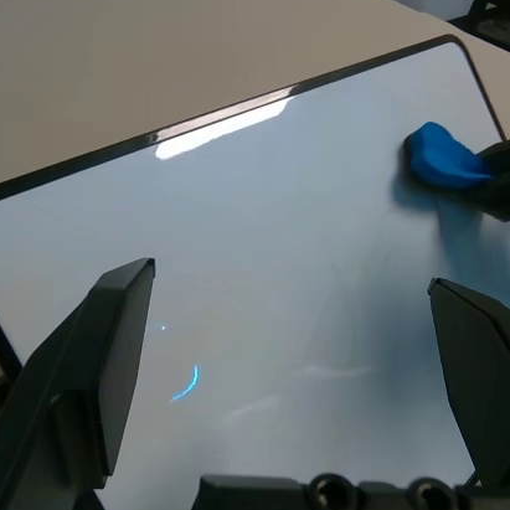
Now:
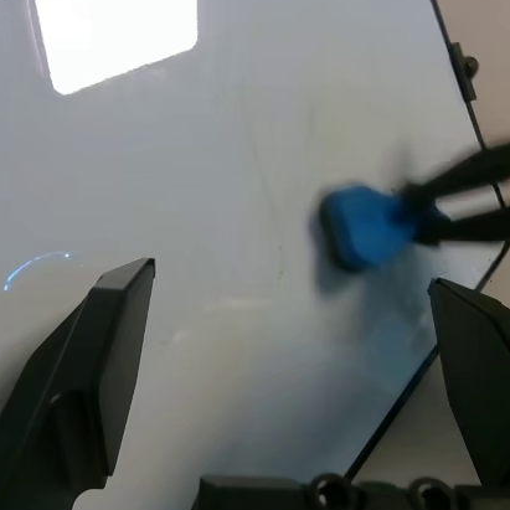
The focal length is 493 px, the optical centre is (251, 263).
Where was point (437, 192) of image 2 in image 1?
moved
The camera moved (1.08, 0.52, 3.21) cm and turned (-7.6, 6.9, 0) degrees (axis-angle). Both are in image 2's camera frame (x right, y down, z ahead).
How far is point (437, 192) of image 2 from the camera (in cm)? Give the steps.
Same point in image 1: it moved, so can't triangulate
Depth ≈ 21.6 cm
